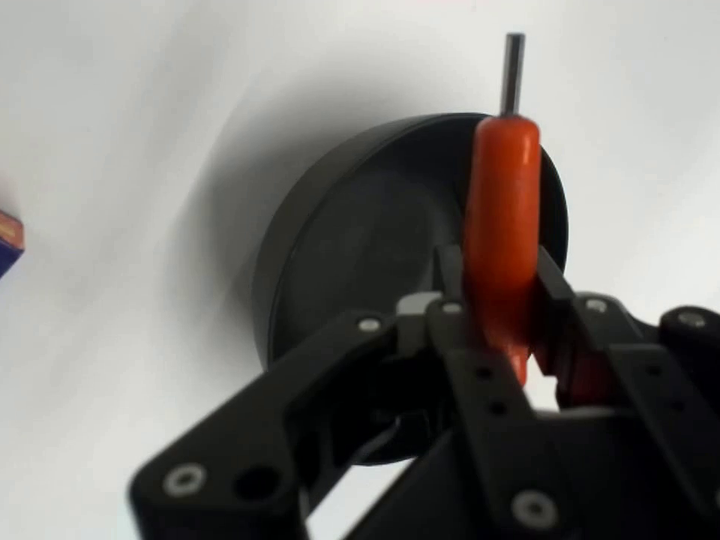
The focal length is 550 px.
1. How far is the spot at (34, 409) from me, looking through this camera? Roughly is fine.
Maybe 0.26 meters.
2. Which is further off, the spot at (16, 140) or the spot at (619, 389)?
The spot at (16, 140) is further.
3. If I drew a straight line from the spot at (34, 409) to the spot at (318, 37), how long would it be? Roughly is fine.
Around 0.21 meters, point to point.
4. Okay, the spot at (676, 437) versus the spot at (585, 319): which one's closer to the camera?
The spot at (676, 437) is the nearer one.
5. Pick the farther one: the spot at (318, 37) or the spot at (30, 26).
Probably the spot at (318, 37).
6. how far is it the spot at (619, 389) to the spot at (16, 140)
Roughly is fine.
Looks like 0.23 meters.
